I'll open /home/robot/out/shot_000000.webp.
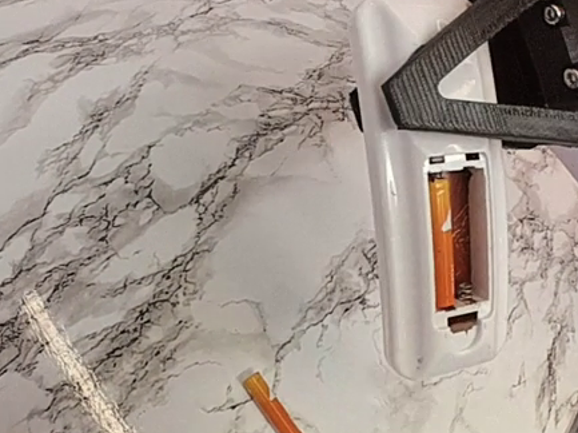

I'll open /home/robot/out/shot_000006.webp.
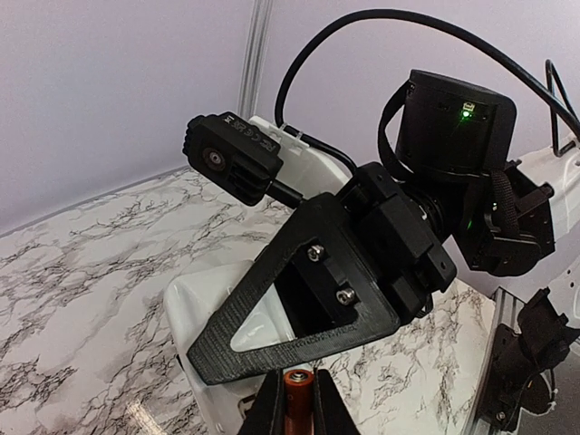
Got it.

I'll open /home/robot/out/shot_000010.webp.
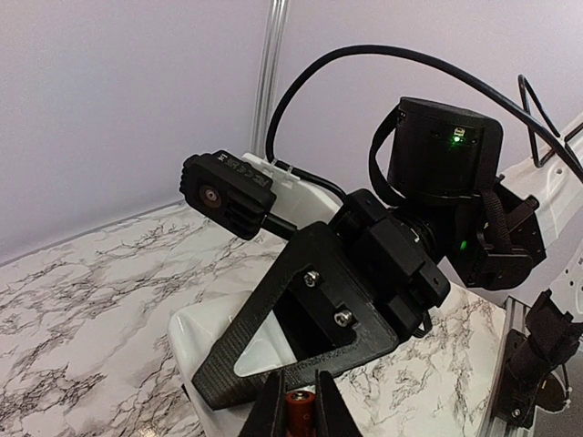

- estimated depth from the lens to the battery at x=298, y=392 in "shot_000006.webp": 0.08 meters
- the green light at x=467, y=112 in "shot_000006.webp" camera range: 0.14 meters
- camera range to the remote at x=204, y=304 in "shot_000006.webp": 0.11 meters
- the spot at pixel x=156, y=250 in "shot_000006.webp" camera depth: 0.44 meters
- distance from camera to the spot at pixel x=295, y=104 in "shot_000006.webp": 0.69 meters
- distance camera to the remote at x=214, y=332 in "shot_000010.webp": 0.11 meters
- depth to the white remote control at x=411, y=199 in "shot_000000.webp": 0.13 meters
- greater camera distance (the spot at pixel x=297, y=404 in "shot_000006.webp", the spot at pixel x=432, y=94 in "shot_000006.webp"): the spot at pixel x=432, y=94 in "shot_000006.webp"
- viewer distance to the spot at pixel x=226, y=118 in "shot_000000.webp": 0.33 meters
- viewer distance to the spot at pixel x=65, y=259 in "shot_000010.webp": 0.43 meters
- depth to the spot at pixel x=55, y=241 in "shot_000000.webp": 0.24 meters
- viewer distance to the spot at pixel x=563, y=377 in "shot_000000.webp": 0.31 meters
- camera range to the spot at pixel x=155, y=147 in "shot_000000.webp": 0.29 meters
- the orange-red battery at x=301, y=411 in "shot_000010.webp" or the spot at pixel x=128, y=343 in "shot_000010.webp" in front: the orange-red battery at x=301, y=411 in "shot_000010.webp"
